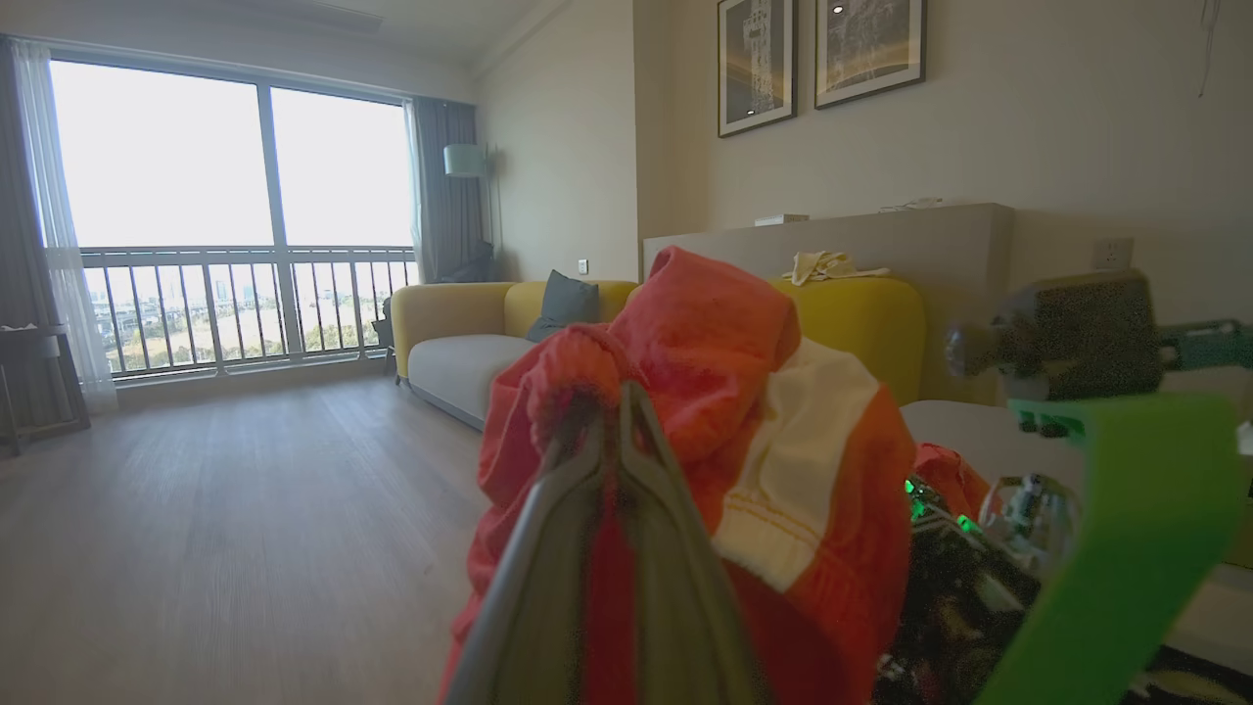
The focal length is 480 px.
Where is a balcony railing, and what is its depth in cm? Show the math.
Position in the image: (202, 306)
Edge pixels: (249, 247), (251, 364)
Span in pixels = √((251 - 249)² + (364 - 247)²) = 117 px
Real span ≈ 70.2 cm
Depth = focal length × real span / span in pixels = 480 × 70.2 / 117 = 288.0 cm
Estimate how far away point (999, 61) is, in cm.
136.4
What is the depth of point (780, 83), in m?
1.915
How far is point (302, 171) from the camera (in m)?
2.894
